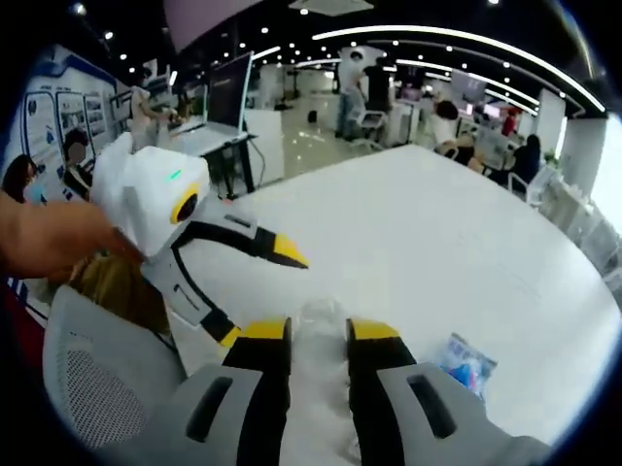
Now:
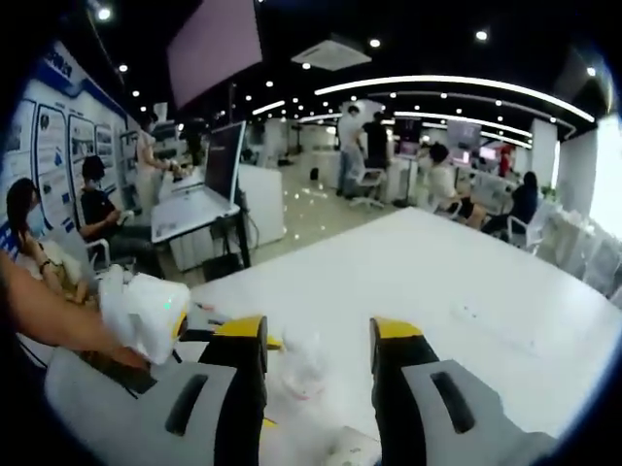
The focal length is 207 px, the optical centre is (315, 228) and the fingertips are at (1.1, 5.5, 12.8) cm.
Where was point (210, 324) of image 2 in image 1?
[227, 220]
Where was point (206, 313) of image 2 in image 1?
[225, 205]
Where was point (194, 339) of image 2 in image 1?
[207, 237]
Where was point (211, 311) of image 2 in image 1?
[230, 204]
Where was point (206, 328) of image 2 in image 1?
[222, 225]
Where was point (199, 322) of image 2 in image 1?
[215, 214]
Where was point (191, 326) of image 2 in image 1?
[204, 218]
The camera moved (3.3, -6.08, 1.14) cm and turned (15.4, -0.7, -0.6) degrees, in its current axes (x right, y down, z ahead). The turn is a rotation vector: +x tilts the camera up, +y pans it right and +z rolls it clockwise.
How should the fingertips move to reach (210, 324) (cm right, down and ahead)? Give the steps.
Same point in image 1: (227, 220)
Lens distortion: too large to triangulate
Depth by eye ≈ 18.3 cm
Right of the camera ≈ -11.2 cm
Down from the camera ≈ 10.3 cm
From the fingertips = (right, down, depth) - fingertips = (-11.2, 10.3, 18.3) - (1.1, 5.5, 12.8) = (-12.3, 4.8, 5.5) cm
Between the fingers? no
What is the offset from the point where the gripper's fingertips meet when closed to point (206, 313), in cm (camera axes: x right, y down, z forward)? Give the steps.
Same point in image 1: (225, 205)
Lens distortion: too large to triangulate
Depth by eye ≈ 19.0 cm
Right of the camera ≈ -11.9 cm
Down from the camera ≈ 9.3 cm
From the fingertips = (right, down, depth) - fingertips = (-11.9, 9.3, 19.0) - (1.1, 5.5, 12.8) = (-13.0, 3.8, 6.2) cm
Between the fingers? no
